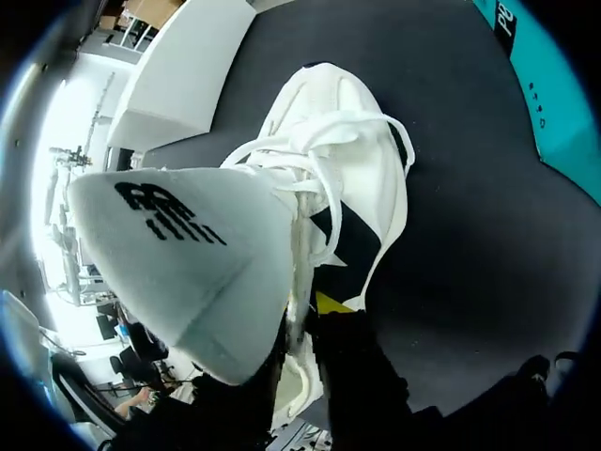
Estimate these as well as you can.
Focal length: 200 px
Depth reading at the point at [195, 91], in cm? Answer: 21.1 cm.
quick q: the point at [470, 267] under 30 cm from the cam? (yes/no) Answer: Yes.
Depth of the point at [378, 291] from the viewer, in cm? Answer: 14.9 cm.
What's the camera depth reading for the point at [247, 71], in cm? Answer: 22.6 cm.
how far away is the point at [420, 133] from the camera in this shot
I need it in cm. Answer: 13.1 cm.
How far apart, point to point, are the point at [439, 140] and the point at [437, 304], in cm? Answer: 13.4 cm.
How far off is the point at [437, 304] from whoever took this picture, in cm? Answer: 12.5 cm.
